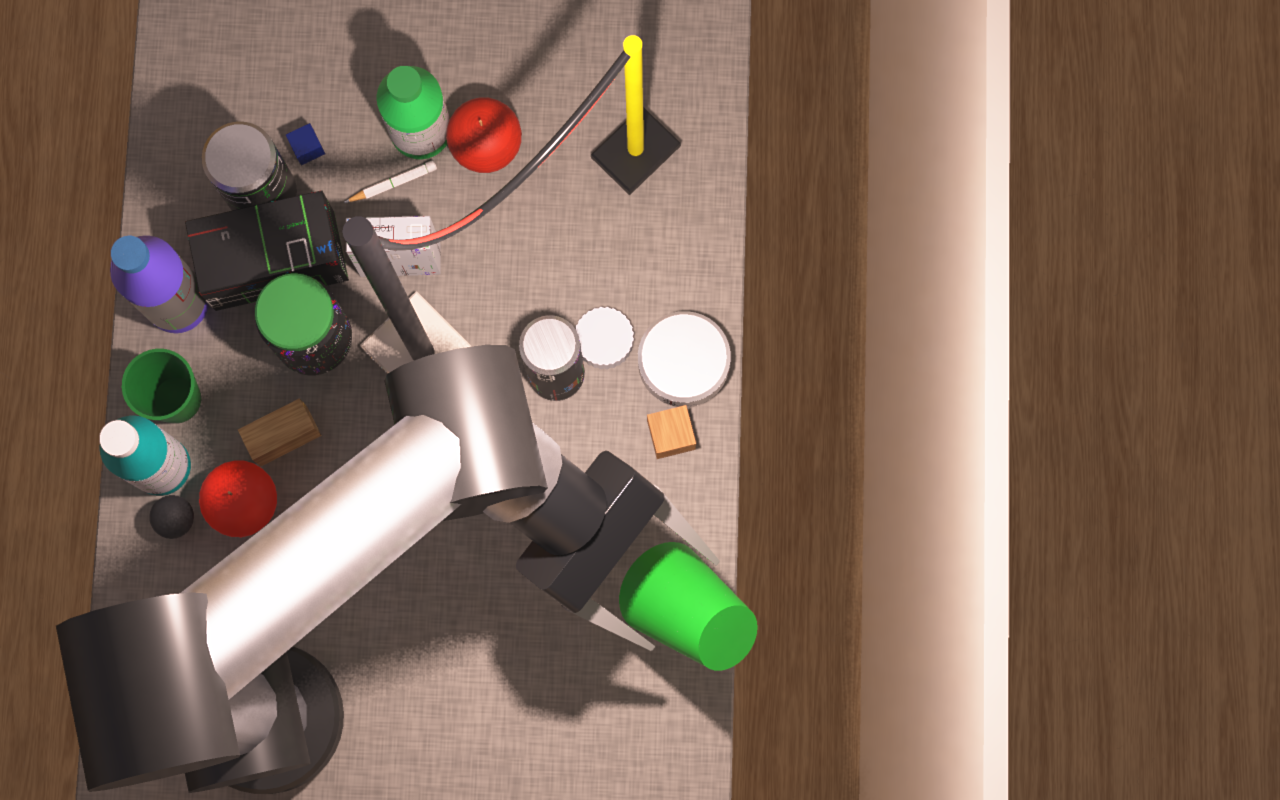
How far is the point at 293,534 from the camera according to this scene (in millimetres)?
1489

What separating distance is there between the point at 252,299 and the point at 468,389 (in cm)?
46.8

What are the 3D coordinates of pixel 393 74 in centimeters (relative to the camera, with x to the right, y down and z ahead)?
(-21.8, -28.8, 188.5)

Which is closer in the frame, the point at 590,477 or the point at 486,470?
the point at 486,470

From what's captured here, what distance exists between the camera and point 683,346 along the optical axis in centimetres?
194.5

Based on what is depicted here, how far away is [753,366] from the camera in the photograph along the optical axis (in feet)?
9.550

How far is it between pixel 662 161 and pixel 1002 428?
1.403ft

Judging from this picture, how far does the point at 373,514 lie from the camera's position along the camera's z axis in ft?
4.980

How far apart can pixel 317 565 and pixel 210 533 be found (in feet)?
1.637

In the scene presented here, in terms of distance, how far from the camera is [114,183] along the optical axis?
296.3 centimetres

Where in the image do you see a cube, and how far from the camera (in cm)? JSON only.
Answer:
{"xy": [671, 432], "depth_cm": 192.9}

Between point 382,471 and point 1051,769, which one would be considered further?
point 1051,769

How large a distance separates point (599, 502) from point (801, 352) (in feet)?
4.132

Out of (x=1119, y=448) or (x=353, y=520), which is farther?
(x=1119, y=448)

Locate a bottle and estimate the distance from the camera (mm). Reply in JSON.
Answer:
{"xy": [413, 111], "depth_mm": 1906}

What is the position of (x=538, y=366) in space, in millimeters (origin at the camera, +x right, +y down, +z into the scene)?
(-88, -29, 1841)

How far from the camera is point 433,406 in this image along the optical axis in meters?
1.582

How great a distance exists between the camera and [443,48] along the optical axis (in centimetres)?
203.4

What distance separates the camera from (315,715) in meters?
1.887
